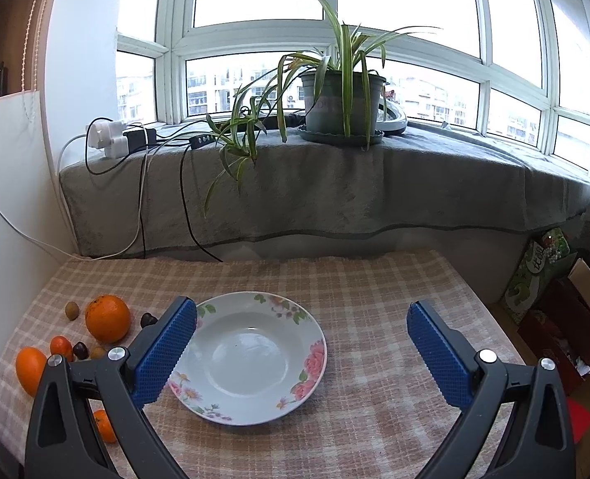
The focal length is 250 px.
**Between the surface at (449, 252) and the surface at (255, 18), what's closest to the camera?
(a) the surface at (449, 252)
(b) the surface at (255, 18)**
a

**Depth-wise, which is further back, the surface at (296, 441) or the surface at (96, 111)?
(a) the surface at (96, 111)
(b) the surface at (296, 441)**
a

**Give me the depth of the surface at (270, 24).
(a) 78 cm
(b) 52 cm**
a

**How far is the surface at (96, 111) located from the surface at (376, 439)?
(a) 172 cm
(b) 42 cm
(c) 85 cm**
c

